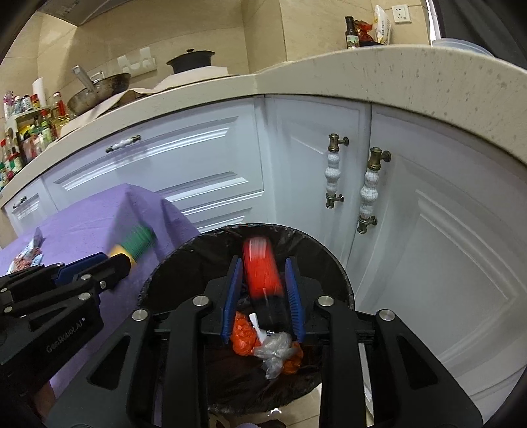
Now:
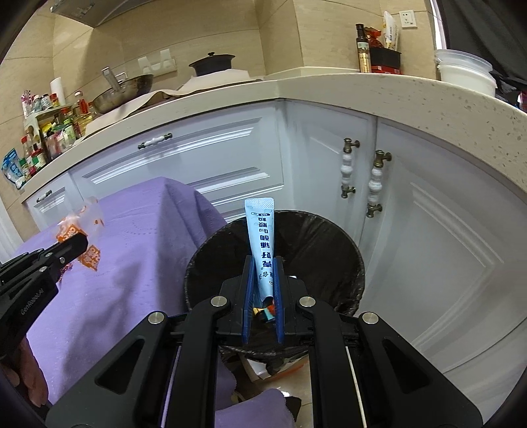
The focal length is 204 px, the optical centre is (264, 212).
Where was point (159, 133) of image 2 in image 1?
[128, 135]
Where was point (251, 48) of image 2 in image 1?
[234, 46]
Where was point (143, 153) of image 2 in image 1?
[112, 157]
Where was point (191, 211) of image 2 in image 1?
[156, 222]
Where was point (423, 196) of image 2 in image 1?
[433, 207]
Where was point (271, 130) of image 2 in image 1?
[249, 130]
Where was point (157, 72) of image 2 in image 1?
[136, 72]
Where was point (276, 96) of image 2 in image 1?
[254, 92]
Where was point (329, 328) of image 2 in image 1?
on the gripper
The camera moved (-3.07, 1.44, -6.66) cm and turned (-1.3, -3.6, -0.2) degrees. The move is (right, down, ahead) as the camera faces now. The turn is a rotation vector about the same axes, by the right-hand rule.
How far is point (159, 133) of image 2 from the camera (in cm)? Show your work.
Same point in image 1: (128, 135)
Lens distortion: too large to triangulate
Depth ≈ 52.9 cm
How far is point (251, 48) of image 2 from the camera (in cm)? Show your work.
Same point in image 1: (234, 46)
Lens distortion: too large to triangulate
Depth ≈ 86.7 cm
